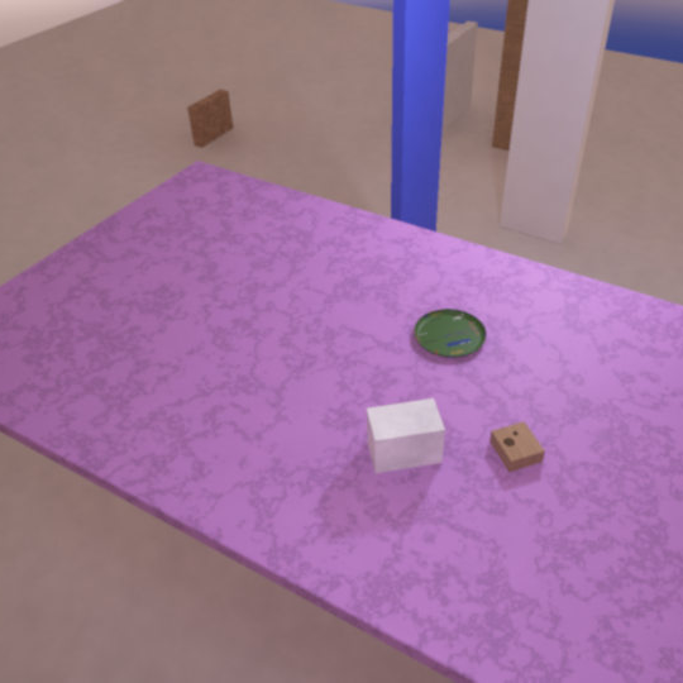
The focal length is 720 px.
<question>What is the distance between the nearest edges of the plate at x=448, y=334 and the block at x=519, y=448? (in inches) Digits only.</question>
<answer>8</answer>
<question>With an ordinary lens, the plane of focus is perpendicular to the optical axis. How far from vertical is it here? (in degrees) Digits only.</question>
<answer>42</answer>
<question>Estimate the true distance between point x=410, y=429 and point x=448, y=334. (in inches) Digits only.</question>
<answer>13</answer>
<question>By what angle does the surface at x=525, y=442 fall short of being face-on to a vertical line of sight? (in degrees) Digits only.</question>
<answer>0</answer>
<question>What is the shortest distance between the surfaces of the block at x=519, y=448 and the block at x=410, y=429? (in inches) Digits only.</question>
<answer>3</answer>
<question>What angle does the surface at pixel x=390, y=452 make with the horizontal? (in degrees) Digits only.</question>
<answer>90</answer>
